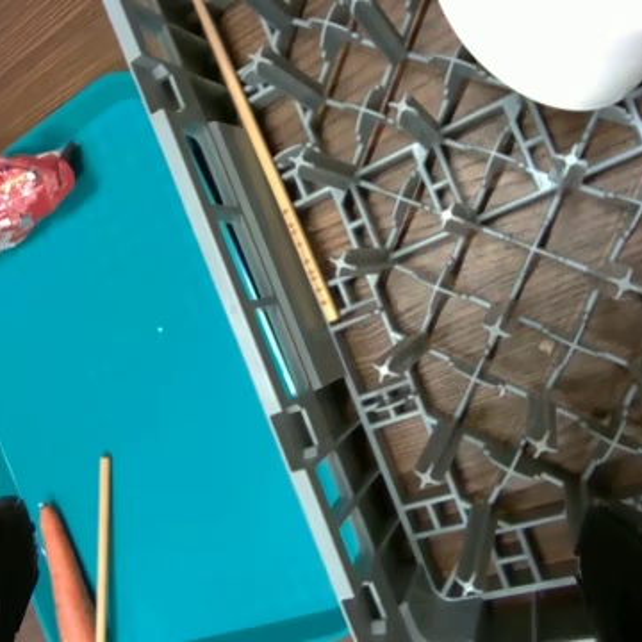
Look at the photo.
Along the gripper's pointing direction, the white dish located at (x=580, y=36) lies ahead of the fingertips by 17.0 centimetres.
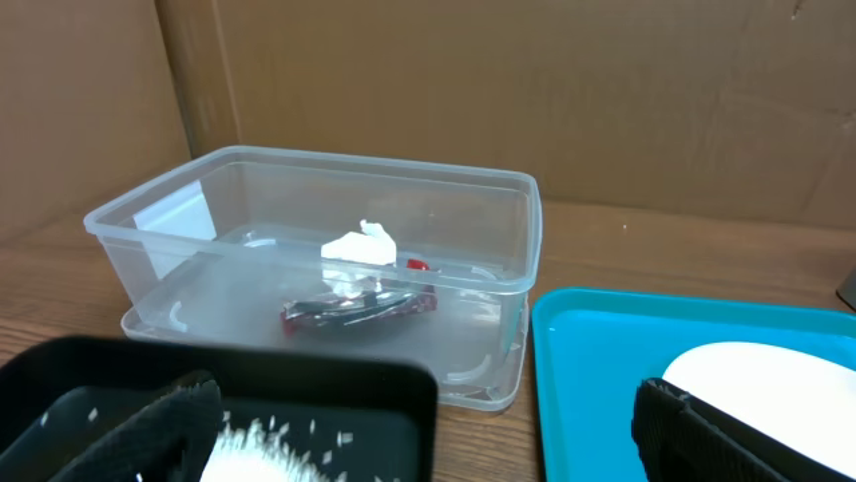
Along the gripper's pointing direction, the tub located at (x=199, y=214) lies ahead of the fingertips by 30.7 centimetres.
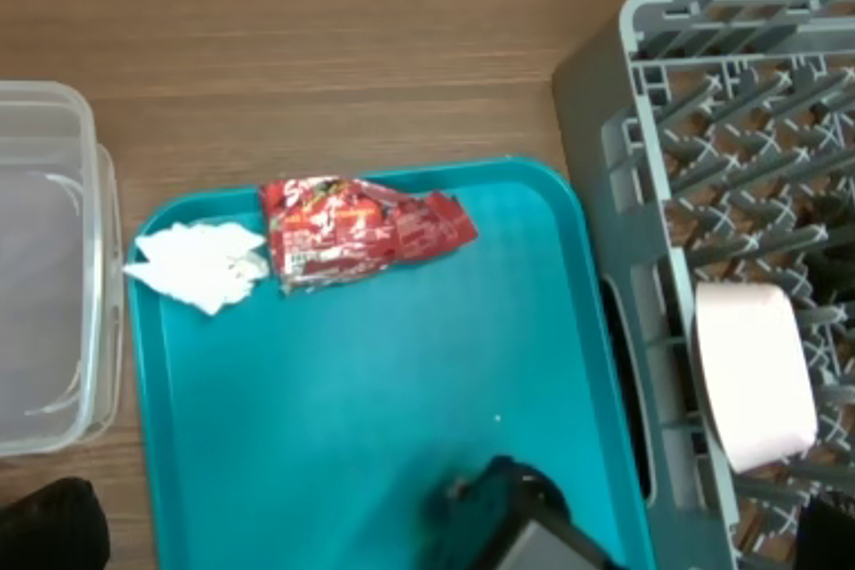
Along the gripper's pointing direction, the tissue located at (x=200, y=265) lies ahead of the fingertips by 33.0 centimetres.
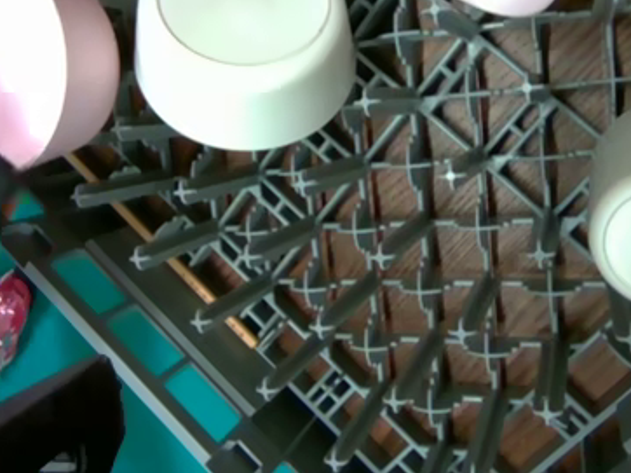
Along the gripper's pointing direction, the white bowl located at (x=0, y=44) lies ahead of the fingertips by 21.7 centimetres.
